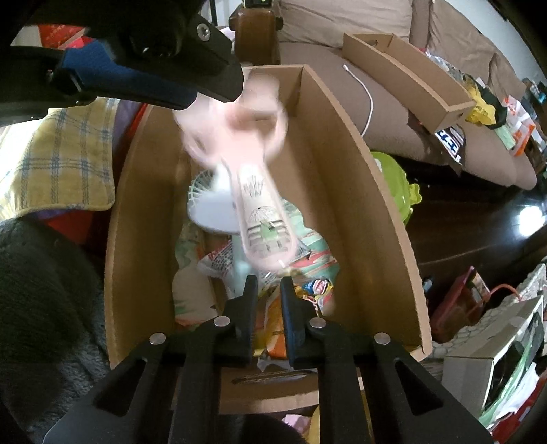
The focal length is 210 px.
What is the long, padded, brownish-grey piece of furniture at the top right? A sofa.
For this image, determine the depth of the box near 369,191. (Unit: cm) Looks like 17.2cm.
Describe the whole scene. A black gripper reaches over an open cardboard box holding a jumble of items, including some colourful packaging. Behind it is a cushioned sofa with another open cardboard box and a pile of mixed things on it. The dark floor around them is cluttered, and a checked yellowish cloth is at the left.
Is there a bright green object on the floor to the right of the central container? Yes, a bright green object is on the floor there.
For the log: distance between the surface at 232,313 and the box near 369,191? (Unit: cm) Close to 15.3cm.
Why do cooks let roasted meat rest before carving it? So it keeps more of its juices.
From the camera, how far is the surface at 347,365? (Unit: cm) Roughly 5.3cm from the viewpoint.
